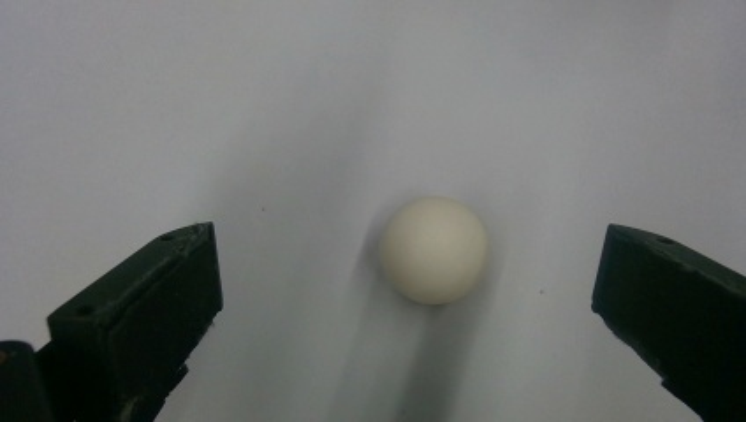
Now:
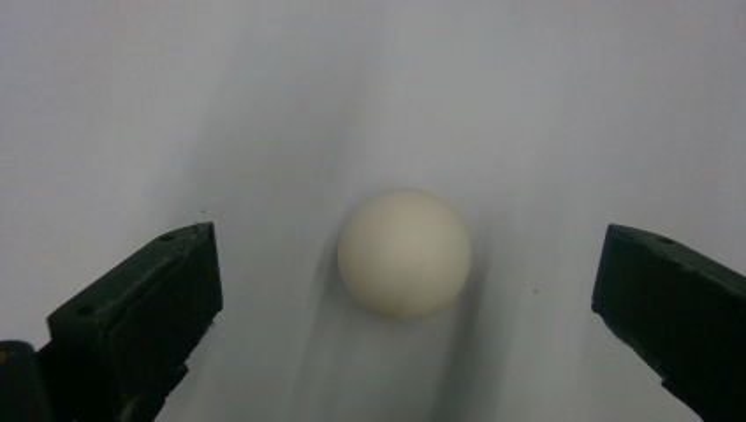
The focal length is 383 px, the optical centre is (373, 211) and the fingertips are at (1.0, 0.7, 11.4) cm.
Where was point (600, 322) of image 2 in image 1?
[600, 322]
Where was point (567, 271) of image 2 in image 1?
[571, 275]
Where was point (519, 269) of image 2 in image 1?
[529, 271]
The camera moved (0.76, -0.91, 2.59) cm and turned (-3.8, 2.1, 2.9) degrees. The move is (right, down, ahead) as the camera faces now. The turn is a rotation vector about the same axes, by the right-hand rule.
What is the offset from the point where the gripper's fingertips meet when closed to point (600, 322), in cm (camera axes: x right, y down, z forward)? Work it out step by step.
Same point in image 1: (600, 322)
Lens distortion: small
Corrected for the turn = (600, 322) rotated by (3.8, -2.1, -2.9) degrees = (583, 282)
Parallax in y = 282 - 322 = -40 px
Pixels from centre = 282 - 211 = 71 px
Depth = (focal length * move down - pixels from centre * move ahead) / parallax = (383 * (-0.91) - 71 * 2.59) / (-40) = (-348.53 - 183.89) / (-40) = -532.42 / (-40) = 13.3 cm
Right of the camera = (x - centre x) * depth / focal length = (600 - 373) * 13.3 / 383 = 7.9 cm
Down from the camera = (y - centre y) * depth / focal length = (322 - 211) * 13.3 / 383 = 3.9 cm
From the fingertips = (right, down, depth) - fingertips = (7.9, 3.9, 13.3) - (1.0, 0.7, 11.4) = (6.9, 3.2, 1.9) cm
Between the fingers? no
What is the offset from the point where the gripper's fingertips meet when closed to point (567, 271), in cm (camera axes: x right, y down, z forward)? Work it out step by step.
Same point in image 1: (571, 275)
Lens distortion: small
Corrected for the turn = (571, 275) rotated by (3.8, -2.1, -2.9) degrees = (554, 239)
Parallax in y = 239 - 271 = -32 px
Pixels from centre = 239 - 211 = 28 px
Depth = (focal length * move down - pixels from centre * move ahead) / parallax = (383 * (-0.91) - 28 * 2.59) / (-32) = (-348.53 - 72.52) / (-32) = -421.05 / (-32) = 13.2 cm
Right of the camera = (x - centre x) * depth / focal length = (567 - 373) * 13.2 / 383 = 6.7 cm
Down from the camera = (y - centre y) * depth / focal length = (271 - 211) * 13.2 / 383 = 2.1 cm
From the fingertips = (right, down, depth) - fingertips = (6.7, 2.1, 13.2) - (1.0, 0.7, 11.4) = (5.7, 1.4, 1.8) cm
Between the fingers? no
